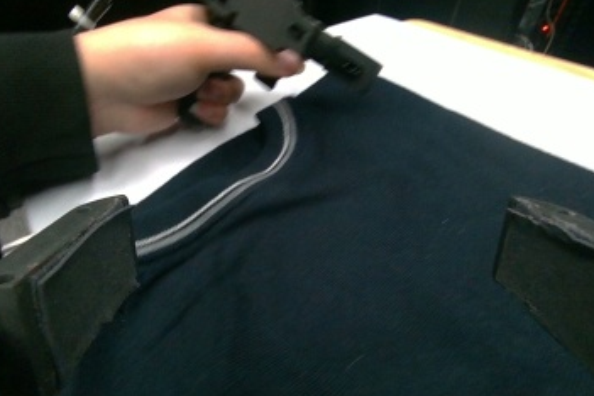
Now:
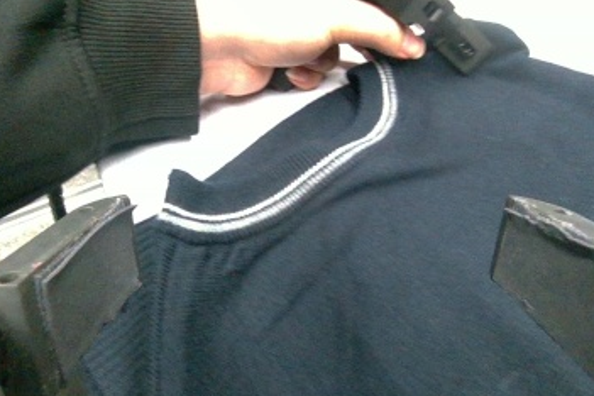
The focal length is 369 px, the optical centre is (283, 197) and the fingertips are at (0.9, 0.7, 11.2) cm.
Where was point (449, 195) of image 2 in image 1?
[332, 217]
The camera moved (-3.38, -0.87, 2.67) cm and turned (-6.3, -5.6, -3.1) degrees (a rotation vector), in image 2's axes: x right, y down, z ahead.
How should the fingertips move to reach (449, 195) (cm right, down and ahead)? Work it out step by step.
Same point in image 1: (332, 217)
Lens distortion: small
Corrected for the turn = (332, 217) rotated by (6.3, 5.6, 3.1) degrees = (369, 180)
Disparity in x = 369 - 449 = -80 px
Pixels from centre = 369 - 283 = 86 px
Depth = (focal length * move right - pixels from centre * move ahead) / disparity = (369 * (-3.38) - 86 * 2.67) / (-80) = (-1247.22 - 229.62) / (-80) = -1476.84 / (-80) = 18.5 cm
Right of the camera = (x - centre x) * depth / focal length = (449 - 283) * 18.5 / 369 = 8.3 cm
Down from the camera = (y - centre y) * depth / focal length = (195 - 197) * 18.5 / 369 = -0.1 cm
From the fingertips = (right, down, depth) - fingertips = (8.3, -0.1, 18.5) - (0.9, 0.7, 11.2) = (7.4, -0.8, 7.3) cm
Between the fingers? no
